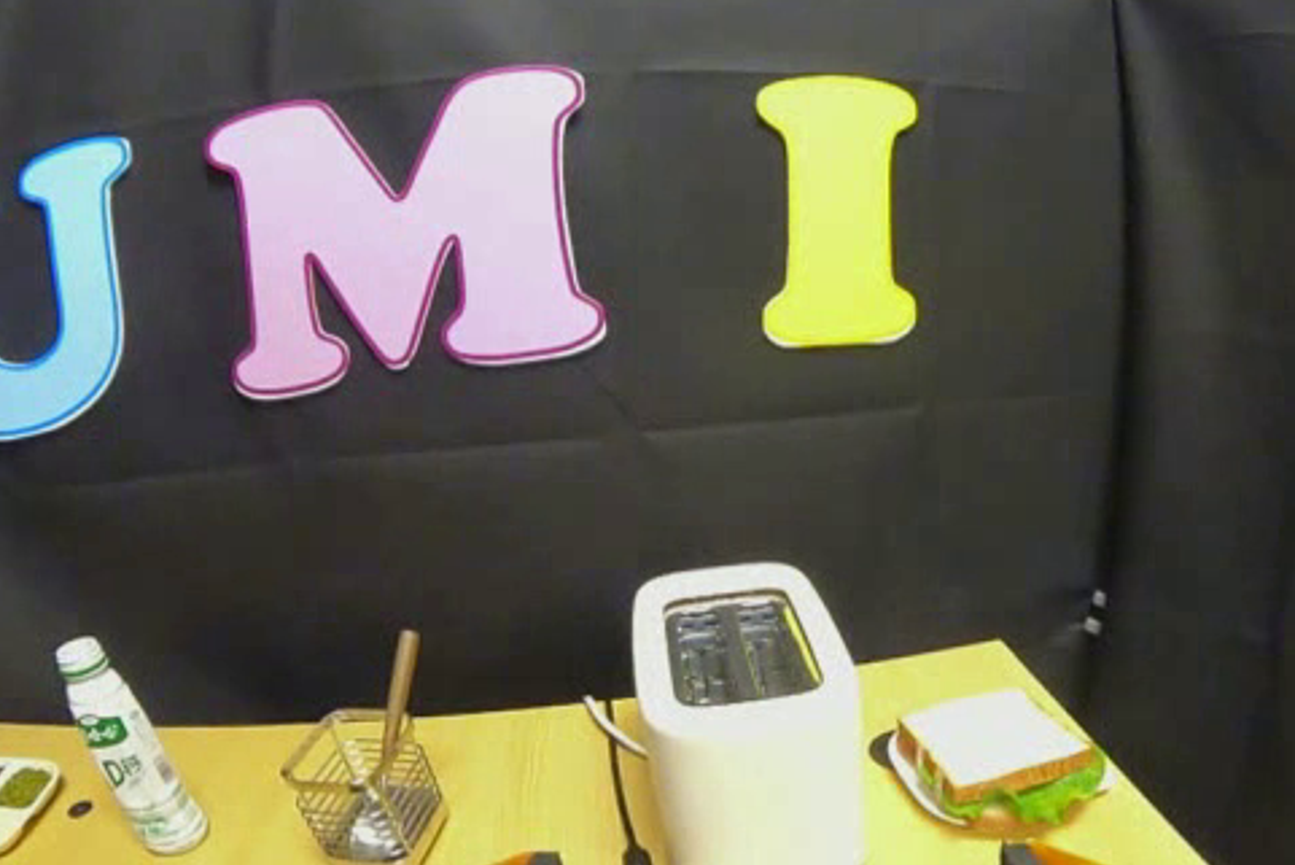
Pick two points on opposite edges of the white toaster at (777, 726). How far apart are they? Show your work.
True span ≈ 11.8 cm
Edge pixels: (645, 743), (859, 716)
Span in the image = √((859 − 645)² + (743 − 716)²) = 216 px
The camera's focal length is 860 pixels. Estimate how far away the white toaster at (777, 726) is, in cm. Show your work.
Distance = focal length × true span / span in the image = 860 × 11.8 / 216 = 47.0 cm
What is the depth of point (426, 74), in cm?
70.5
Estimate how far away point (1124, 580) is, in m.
1.021
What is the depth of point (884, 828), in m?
0.548
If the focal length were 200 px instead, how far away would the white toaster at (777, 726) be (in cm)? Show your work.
Distance = focal length × true span / span in the image = 200 × 11.8 / 216 = 10.9 cm
